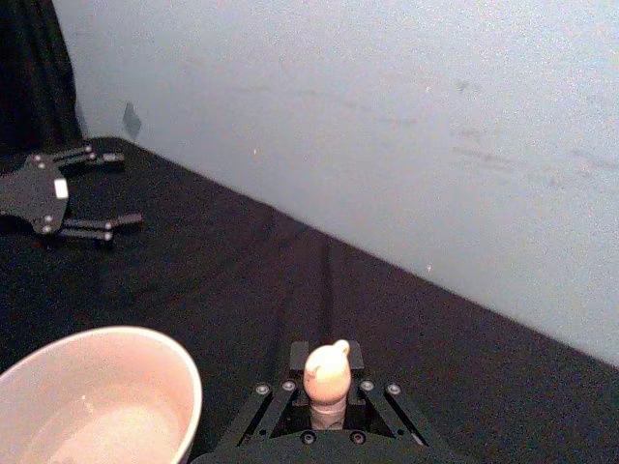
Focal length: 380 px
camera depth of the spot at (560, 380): 341 mm
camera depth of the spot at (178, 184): 625 mm
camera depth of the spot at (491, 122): 351 mm
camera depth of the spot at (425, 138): 396 mm
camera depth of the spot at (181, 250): 476 mm
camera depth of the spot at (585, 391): 333 mm
